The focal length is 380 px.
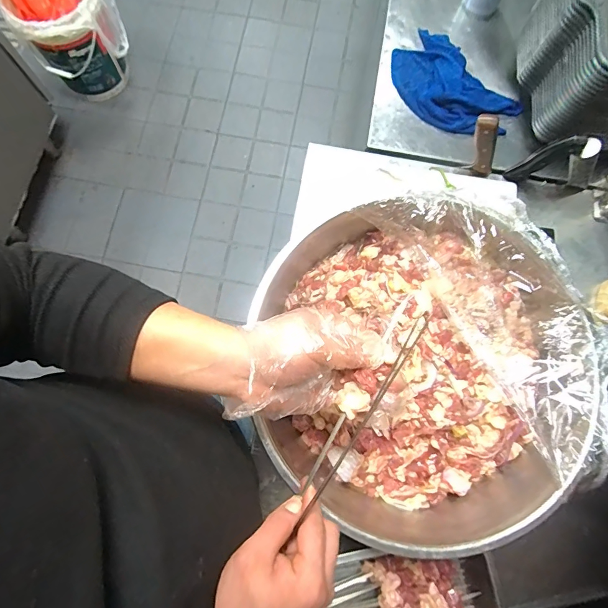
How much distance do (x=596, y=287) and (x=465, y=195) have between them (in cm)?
33.1

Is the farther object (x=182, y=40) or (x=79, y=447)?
(x=182, y=40)

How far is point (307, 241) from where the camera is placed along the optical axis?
0.462 m

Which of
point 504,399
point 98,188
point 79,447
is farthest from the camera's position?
point 98,188

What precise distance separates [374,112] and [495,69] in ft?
0.833

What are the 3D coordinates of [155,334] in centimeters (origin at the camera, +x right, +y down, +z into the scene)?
(-11.8, 2.4, 30.3)

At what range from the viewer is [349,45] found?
1.748 m

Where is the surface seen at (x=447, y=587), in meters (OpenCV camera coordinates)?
(0.178, 0.353, 0.477)

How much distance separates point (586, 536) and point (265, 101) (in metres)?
1.714

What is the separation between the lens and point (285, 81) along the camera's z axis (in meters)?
1.655

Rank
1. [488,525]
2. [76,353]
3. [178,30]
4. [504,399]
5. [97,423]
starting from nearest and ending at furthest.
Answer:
[97,423]
[76,353]
[488,525]
[504,399]
[178,30]

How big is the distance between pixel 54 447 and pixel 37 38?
1.640 meters

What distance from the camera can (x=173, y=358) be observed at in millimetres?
304

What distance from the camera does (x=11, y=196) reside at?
1.372 metres

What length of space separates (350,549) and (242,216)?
49.21 inches

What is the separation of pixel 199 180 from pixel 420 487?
1.407 metres

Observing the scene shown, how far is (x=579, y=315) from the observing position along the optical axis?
442 millimetres

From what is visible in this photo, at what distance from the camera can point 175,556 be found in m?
0.272

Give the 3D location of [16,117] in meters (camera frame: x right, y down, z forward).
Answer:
(-0.937, -0.607, 1.247)

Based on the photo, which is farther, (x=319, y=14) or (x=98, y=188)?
(x=319, y=14)

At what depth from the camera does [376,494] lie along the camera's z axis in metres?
0.466

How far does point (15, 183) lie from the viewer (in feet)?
4.466
